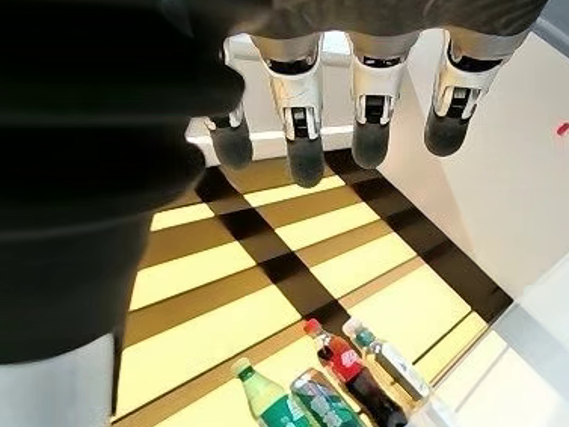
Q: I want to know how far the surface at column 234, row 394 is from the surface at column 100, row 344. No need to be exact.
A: 0.75 metres
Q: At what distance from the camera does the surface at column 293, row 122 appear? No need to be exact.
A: 0.18 metres
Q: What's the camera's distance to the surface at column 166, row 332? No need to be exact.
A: 0.83 metres
